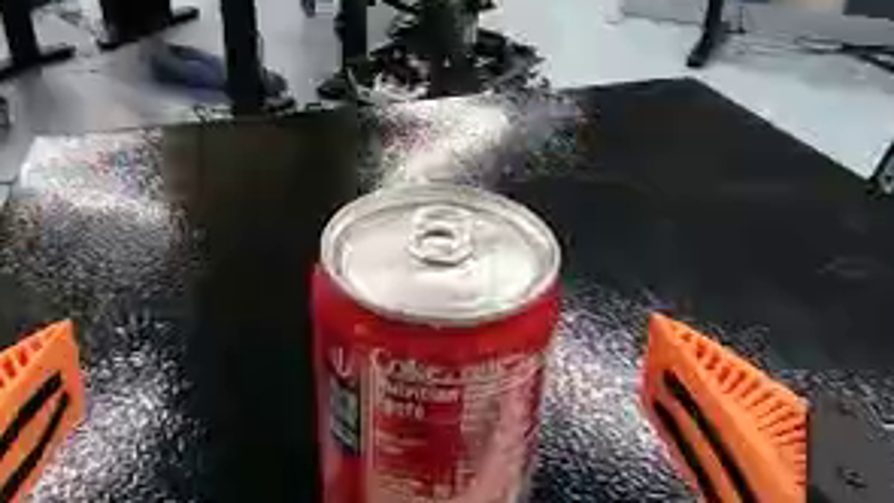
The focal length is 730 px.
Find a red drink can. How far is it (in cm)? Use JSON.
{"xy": [434, 407], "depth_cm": 15.2}
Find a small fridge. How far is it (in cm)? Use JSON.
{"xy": [186, 240], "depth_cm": 35.2}
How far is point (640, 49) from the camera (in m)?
3.041
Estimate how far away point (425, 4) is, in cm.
236.7
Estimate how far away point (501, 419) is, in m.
0.157
